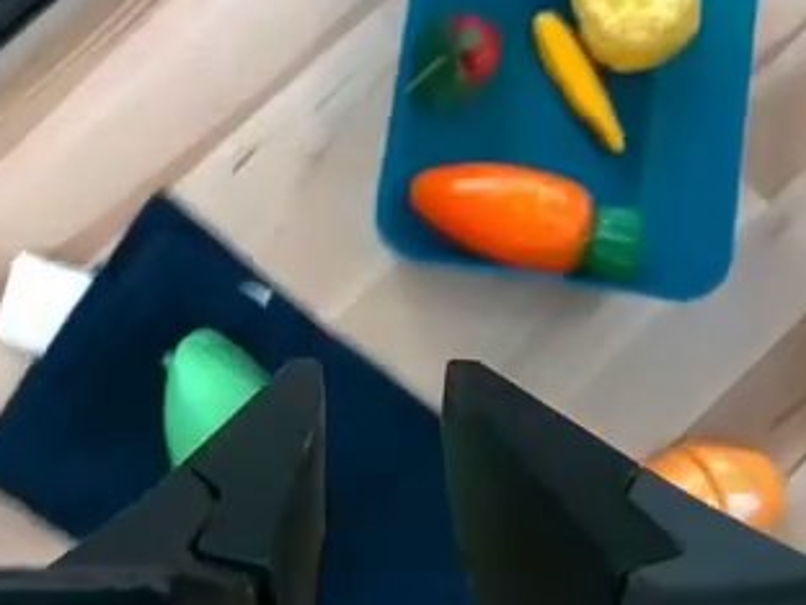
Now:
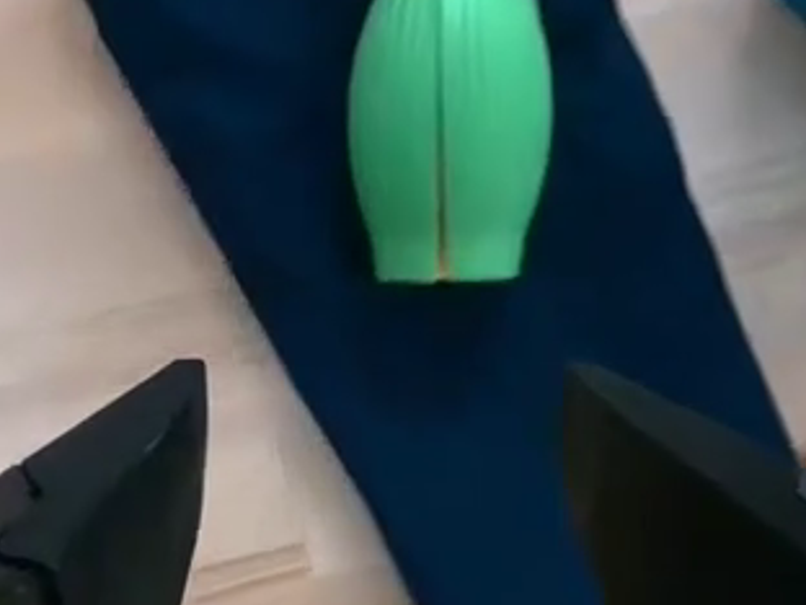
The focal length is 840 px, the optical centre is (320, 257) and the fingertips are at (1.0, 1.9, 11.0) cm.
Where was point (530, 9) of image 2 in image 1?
[253, 372]
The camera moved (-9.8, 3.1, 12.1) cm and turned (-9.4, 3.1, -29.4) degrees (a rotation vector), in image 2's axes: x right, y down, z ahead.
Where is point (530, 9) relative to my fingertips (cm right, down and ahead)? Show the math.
In image 1: (253, 372)
Lens distortion: small
With the camera's turn undone = (253, 372) rotated by (9.4, -3.1, 29.4) degrees = (196, 181)
Disparity in x = 196 − 530 = -334 px
Pixels from centre = 196 − 320 = -124 px
Depth = (focal length × move right − pixels from centre × move ahead) / disparity = (840 × (-9.8) − (-124) × 12.1) / (-334) = (-8232 − (-1500.4)) / (-334) = -6731.6 / (-334) = 20.2 cm
Right of the camera = (x − centre x) × depth / focal length = (530 − 320) × 20.2 / 840 = 5.0 cm
Down from the camera = (y − centre y) × depth / focal length = (9 − 257) × 20.2 / 840 = -6.0 cm
From the fingertips = (right, down, depth) − fingertips = (5.0, -6.0, 20.2) − (1.0, 1.9, 11.0) = (4.0, -7.9, 9.2) cm
Between the fingers? no
